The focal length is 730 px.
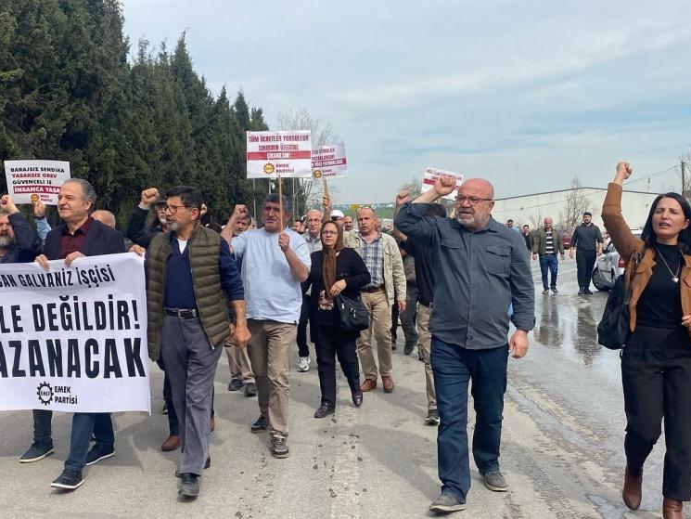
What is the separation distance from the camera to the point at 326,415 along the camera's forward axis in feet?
22.3

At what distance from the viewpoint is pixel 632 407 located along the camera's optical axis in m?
4.35

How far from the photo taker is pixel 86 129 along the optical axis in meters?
28.1

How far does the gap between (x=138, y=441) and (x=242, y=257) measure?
176 centimetres

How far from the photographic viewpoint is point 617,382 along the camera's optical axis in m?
8.24

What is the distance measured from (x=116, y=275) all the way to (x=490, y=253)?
2624 mm

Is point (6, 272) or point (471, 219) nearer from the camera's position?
point (471, 219)

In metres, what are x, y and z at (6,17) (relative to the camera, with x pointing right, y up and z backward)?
(-10.65, 7.61, -22.88)

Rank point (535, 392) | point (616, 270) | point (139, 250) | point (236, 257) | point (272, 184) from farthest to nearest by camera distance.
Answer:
point (272, 184)
point (616, 270)
point (535, 392)
point (236, 257)
point (139, 250)

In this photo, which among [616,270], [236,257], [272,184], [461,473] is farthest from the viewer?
[272,184]

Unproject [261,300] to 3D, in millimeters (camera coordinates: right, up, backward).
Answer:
(-668, -323, -5795)

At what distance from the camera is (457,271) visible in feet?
15.2

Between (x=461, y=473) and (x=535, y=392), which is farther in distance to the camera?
(x=535, y=392)

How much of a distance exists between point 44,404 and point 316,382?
3638 millimetres

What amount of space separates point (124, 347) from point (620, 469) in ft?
11.9

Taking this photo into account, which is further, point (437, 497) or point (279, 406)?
point (279, 406)

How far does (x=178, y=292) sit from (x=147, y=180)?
96.0ft

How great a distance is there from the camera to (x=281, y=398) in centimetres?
563

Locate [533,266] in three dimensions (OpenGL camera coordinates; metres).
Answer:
(8.56, -0.34, -33.60)

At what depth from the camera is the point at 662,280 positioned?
4.29m

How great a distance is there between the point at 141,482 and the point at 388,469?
1.73 meters

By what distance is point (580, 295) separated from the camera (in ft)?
59.8

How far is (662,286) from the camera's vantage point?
4.28 metres
